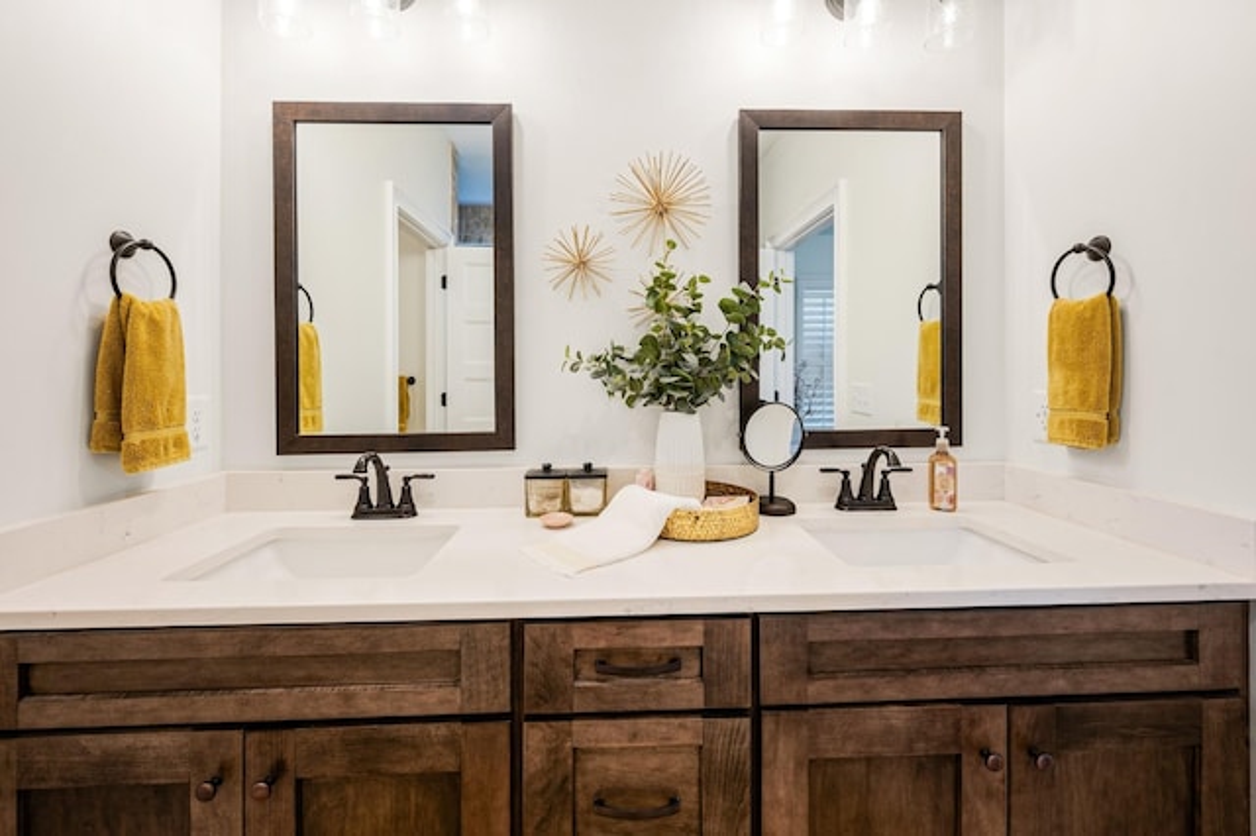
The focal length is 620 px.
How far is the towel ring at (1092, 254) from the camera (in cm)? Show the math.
Edge pixels: (1049, 275), (1116, 275)
Physical size: about 14.6 cm
Size in the image = 1116 - 1049 = 67 px
Depth = focal length * physical size / size in the image = 620 * 14.6 / 67 = 135.1 cm
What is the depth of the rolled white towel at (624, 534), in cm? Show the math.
Edge pixels: (529, 551), (699, 503)
Physical size: about 36.6 cm
Size in the image = sqrt((699 - 529)^2 + (551 - 503)^2) = 177 px
Depth = focal length * physical size / size in the image = 620 * 36.6 / 177 = 128.2 cm
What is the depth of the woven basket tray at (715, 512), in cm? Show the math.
Edge pixels: (665, 522), (759, 522)
Physical size: about 20.3 cm
Size in the image = 759 - 665 = 94 px
Depth = focal length * physical size / size in the image = 620 * 20.3 / 94 = 133.9 cm
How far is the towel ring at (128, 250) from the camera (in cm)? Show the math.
Edge pixels: (119, 230), (119, 297)
Physical size: about 13.4 cm
Size in the image = 297 - 230 = 67 px
Depth = focal length * physical size / size in the image = 620 * 13.4 / 67 = 124.0 cm
